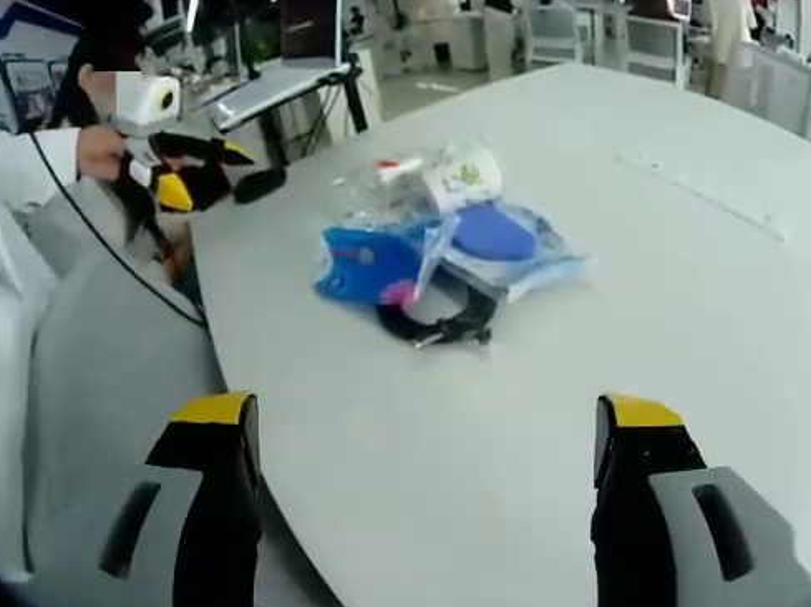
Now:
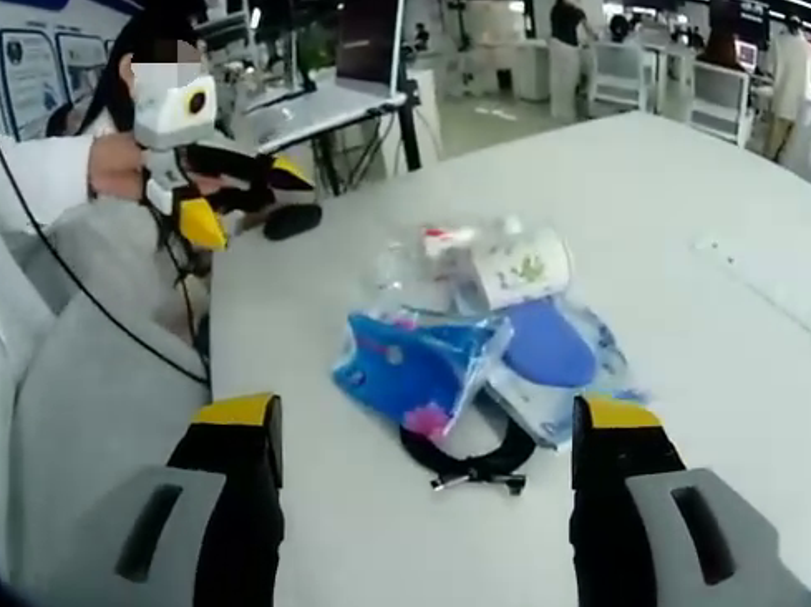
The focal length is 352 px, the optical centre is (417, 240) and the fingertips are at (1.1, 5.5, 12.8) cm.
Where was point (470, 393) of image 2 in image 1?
[431, 265]
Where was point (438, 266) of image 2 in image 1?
[393, 191]
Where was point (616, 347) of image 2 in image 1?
[552, 231]
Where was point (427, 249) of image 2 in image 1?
[381, 178]
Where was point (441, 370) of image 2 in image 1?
[407, 255]
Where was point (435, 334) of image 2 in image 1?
[396, 233]
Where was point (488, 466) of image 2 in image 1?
[458, 324]
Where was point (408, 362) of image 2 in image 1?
[379, 259]
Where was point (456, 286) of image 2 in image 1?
[411, 205]
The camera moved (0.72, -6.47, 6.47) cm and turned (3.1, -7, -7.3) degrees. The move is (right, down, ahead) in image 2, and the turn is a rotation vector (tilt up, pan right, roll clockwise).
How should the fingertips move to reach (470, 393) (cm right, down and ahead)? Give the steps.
Same point in image 1: (431, 265)
Lens distortion: too large to triangulate
Estimated depth ≈ 21.6 cm
Right of the camera ≈ 3.5 cm
Down from the camera ≈ 10.1 cm
Offset = (right, down, depth) - fingertips = (3.5, 10.1, 21.6) - (1.1, 5.5, 12.8) = (2.4, 4.6, 8.8) cm
Would closing now pinch that exact spot? no
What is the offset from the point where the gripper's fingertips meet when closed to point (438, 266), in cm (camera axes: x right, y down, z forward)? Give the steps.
Same point in image 1: (393, 191)
Lens distortion: small
Corrected for the turn = (393, 191) rotated by (-3.1, 7, 7.3) degrees = (441, 210)
Shift in y = 210 - 266 = -56 px
Pixels from centre = 210 - 240 = -30 px
Depth = (focal length × move down - pixels from centre × move ahead) / shift = (352 × (-6.47) - (-30) × 6.47) / (-56) = (-2277.44 - (-194.1)) / (-56) = -2083.34 / (-56) = 37.2 cm
Right of the camera = (x - centre x) × depth / focal length = (438 - 417) × 37.2 / 352 = 2.2 cm
Down from the camera = (y - centre y) × depth / focal length = (266 - 240) × 37.2 / 352 = 2.7 cm
Offset = (right, down, depth) - fingertips = (2.2, 2.7, 37.2) - (1.1, 5.5, 12.8) = (1.1, -2.8, 24.4) cm
Would closing now pinch that exact spot? no
